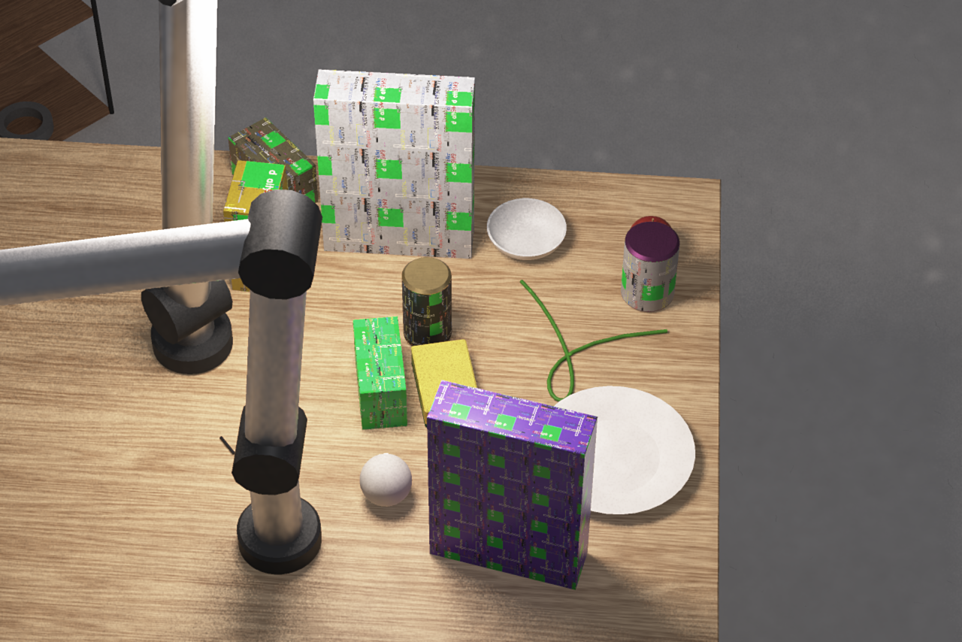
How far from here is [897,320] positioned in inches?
158.97

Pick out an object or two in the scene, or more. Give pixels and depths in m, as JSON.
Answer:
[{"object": "can", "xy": [649, 266], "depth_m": 2.952}]

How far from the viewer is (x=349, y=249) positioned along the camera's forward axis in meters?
3.09

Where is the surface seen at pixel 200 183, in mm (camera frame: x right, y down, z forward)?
(-339, -166, 2658)

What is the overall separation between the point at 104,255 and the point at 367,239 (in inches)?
29.37

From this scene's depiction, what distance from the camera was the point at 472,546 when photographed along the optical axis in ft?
8.93

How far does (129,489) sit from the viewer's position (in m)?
2.83

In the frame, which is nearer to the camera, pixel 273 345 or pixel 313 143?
pixel 273 345

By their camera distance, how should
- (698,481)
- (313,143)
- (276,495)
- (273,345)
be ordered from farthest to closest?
(313,143) > (698,481) > (276,495) > (273,345)

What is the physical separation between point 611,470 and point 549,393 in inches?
5.83

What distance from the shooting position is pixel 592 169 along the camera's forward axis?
428.6cm

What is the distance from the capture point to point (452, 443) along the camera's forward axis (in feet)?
8.45

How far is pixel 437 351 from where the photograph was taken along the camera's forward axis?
293.3 centimetres

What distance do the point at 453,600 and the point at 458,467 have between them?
203 mm

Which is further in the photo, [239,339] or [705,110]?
[705,110]

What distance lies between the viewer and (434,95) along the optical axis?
113.39 inches

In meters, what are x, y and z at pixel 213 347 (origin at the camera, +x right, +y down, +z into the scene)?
(-0.357, 0.036, 2.935)

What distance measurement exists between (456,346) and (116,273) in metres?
0.68
